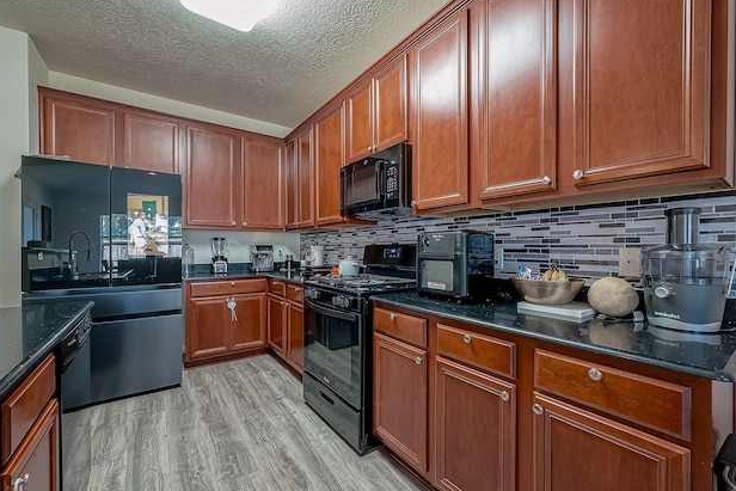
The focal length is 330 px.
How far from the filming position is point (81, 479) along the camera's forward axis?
162 cm

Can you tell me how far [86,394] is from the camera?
2.32m

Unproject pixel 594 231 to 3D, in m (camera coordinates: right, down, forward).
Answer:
(1.02, -0.06, 1.49)

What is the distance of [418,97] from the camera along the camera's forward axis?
6.42ft

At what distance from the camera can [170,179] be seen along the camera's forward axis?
2.72 m

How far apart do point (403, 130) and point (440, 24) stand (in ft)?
1.89

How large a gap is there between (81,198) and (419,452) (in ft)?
8.97

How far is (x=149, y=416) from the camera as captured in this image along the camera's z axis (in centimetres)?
223

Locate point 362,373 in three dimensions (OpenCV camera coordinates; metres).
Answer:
(-0.03, 0.70, 1.82)

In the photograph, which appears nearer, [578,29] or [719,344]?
[719,344]

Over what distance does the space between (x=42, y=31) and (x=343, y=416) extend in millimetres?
3167

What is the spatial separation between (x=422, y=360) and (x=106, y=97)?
352cm

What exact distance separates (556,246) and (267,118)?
330 centimetres

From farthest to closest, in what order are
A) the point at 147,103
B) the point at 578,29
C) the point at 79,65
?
the point at 147,103 > the point at 79,65 > the point at 578,29

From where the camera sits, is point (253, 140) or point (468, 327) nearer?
point (468, 327)

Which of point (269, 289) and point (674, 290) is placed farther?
point (269, 289)

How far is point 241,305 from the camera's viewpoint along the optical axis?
323 centimetres

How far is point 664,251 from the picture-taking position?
3.55 ft

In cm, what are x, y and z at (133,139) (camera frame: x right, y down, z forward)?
(-204, -92, 293)

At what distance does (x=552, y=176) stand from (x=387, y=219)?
148 centimetres

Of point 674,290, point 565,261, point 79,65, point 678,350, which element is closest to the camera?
point 678,350

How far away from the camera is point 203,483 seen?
1607 millimetres

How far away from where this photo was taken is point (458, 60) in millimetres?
1704
